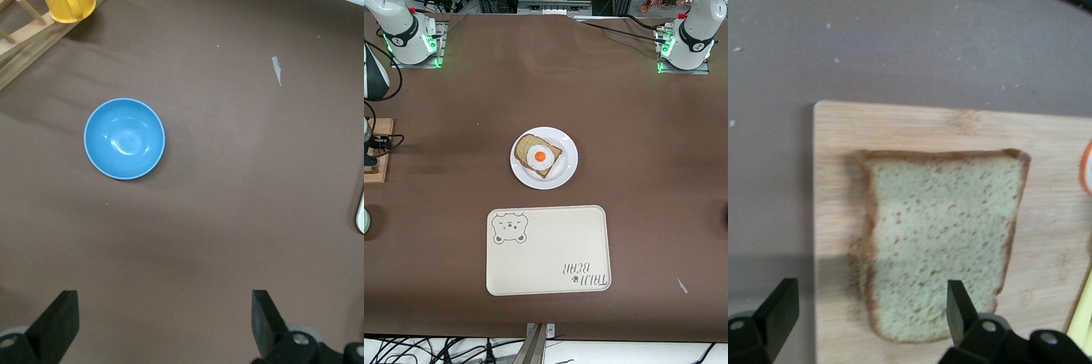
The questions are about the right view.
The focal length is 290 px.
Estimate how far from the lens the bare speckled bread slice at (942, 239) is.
0.20 m

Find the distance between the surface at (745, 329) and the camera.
0.10 m

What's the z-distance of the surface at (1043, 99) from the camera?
0.23 m

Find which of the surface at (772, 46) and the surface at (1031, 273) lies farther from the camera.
The surface at (1031, 273)

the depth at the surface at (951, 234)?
0.20 m

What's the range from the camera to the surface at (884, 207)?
0.18 m

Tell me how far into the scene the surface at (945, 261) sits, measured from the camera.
0.20 m

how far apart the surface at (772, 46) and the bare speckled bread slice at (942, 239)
0.16 m

